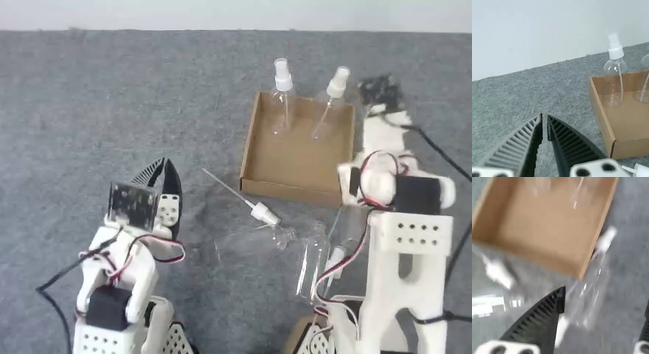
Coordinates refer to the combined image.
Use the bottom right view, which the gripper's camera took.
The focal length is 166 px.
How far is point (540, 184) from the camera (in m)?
0.276
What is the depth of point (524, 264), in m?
0.256
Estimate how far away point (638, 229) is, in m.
0.285
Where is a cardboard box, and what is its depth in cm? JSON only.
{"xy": [537, 228], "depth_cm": 26.4}
